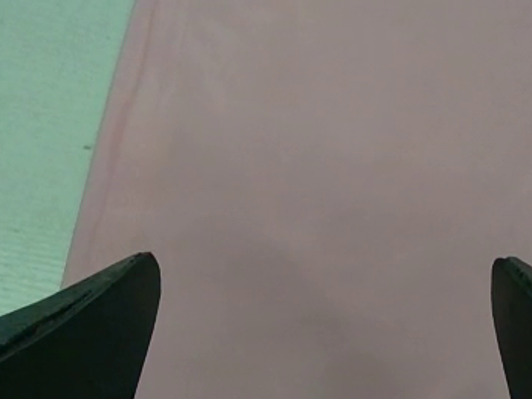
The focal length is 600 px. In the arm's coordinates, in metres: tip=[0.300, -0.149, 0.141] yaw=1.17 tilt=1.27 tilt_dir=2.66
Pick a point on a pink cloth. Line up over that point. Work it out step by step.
Pink cloth: pixel (427, 52)
Going straight down, the gripper lands at: (267, 335)
Offset right in the image ≈ 0.076 m
Offset up in the image ≈ 0.154 m
Image right, in the arm's axes = (cos(yaw), sin(yaw)) = (cos(1.17), sin(1.17)) = (0.390, 0.921)
Image up, in the arm's axes = (-sin(yaw), cos(yaw)) = (-0.921, 0.390)
Move = offset right × image right + offset up × image up = 0.076 × (0.390, 0.921) + 0.154 × (-0.921, 0.390) = (-0.112, 0.130) m
New position = tip + move = (0.300, -0.149) + (-0.112, 0.130) = (0.188, -0.019) m
Distance to move = √((-0.112)² + 0.130²) = 0.172 m
Already lined up (within 0.02 m)? 0.172 ≥ 0.02, so no
